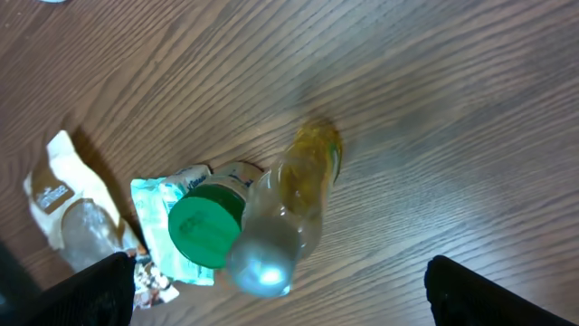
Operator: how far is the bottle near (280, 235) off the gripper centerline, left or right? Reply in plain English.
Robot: Best guess: 0.003 metres left.
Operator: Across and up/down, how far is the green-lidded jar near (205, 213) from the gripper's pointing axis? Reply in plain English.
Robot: The sideways and vertical offset from the gripper's axis to the green-lidded jar near (205, 213) is 0.063 metres left and 0.058 metres down.
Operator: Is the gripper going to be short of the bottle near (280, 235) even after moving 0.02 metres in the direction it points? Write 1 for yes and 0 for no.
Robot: 1
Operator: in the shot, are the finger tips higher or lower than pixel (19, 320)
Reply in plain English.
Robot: In the shot, the finger tips appear higher than pixel (19, 320).
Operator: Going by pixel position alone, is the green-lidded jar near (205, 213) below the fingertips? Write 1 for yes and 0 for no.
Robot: 0.
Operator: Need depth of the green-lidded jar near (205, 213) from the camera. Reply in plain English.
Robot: Close to 0.225 metres.
